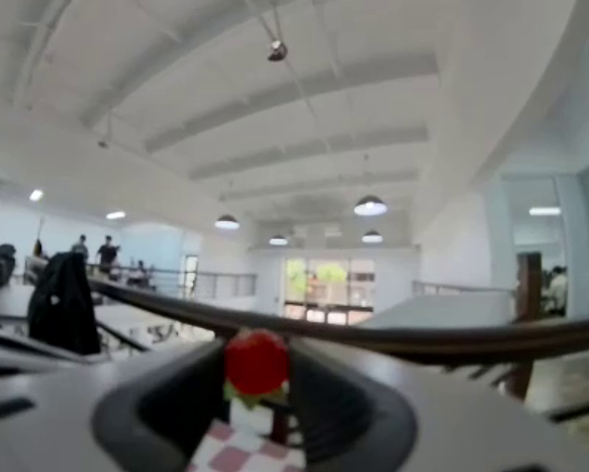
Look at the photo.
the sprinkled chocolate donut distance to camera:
not in view
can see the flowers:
no
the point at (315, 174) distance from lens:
492 cm
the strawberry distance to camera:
10 cm
